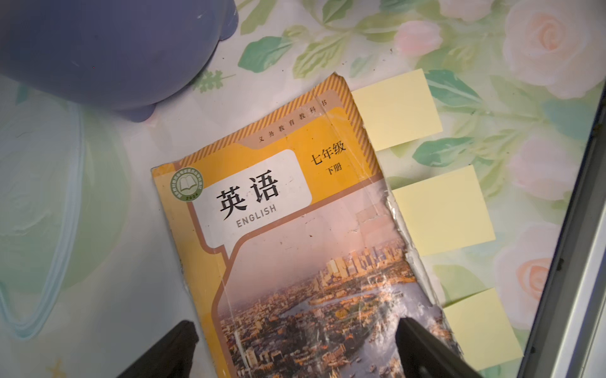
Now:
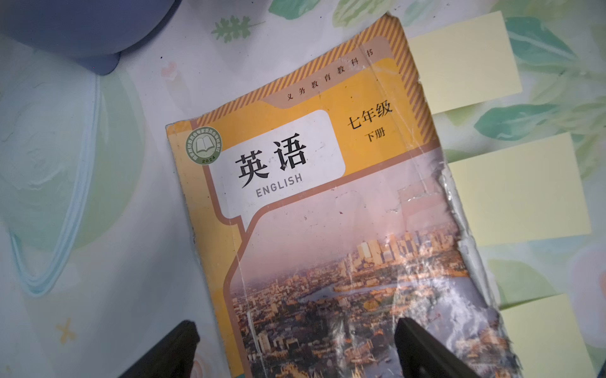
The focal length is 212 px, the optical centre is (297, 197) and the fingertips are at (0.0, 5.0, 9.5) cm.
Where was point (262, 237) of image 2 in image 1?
[244, 263]
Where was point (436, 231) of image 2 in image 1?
[388, 246]
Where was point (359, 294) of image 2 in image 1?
[330, 305]
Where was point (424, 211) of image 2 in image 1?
[378, 230]
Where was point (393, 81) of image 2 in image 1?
[344, 125]
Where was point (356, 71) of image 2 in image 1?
[314, 117]
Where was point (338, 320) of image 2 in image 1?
[314, 329]
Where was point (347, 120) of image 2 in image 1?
[310, 157]
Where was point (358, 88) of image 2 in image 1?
[317, 131]
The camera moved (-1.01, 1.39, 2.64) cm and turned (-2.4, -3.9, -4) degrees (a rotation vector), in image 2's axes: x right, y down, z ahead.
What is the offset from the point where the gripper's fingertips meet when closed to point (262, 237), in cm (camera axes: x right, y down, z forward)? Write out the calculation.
Match in image 1: (244, 263)
Lens distortion: small, but non-square pixels can throw off triangulation
Depth ≈ 16.0 cm
Right of the camera = (x - centre x) × depth / focal length = (262 - 297) × 16.0 / 212 = -2.6 cm
Down from the camera = (y - centre y) × depth / focal length = (237 - 197) × 16.0 / 212 = 3.0 cm
From the fingertips = (right, down, depth) - fingertips = (-2.6, 3.0, 16.0) - (0.0, 5.0, 9.5) = (-2.6, -2.0, 6.5) cm
Between the fingers? no
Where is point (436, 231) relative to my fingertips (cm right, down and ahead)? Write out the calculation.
Match in image 1: (388, 246)
Lens distortion: small
With the camera's turn undone = (388, 246) rotated by (2.4, 3.9, 4) degrees = (401, 245)
Parallax in x = 401 - 436 = -35 px
Pixels from centre = 401 - 297 = 104 px
Depth = (focal length × move right - pixels from centre × move ahead) / parallax = (212 × (-1.01) - 104 × 2.64) / (-35) = (-214.12 - 274.56) / (-35) = -488.68 / (-35) = 14.0 cm
Right of the camera = (x - centre x) × depth / focal length = (436 - 297) × 14.0 / 212 = 9.2 cm
Down from the camera = (y - centre y) × depth / focal length = (231 - 197) × 14.0 / 212 = 2.2 cm
From the fingertips = (right, down, depth) - fingertips = (9.2, 2.2, 14.0) - (0.0, 5.0, 9.5) = (9.2, -2.8, 4.5) cm
Between the fingers? no
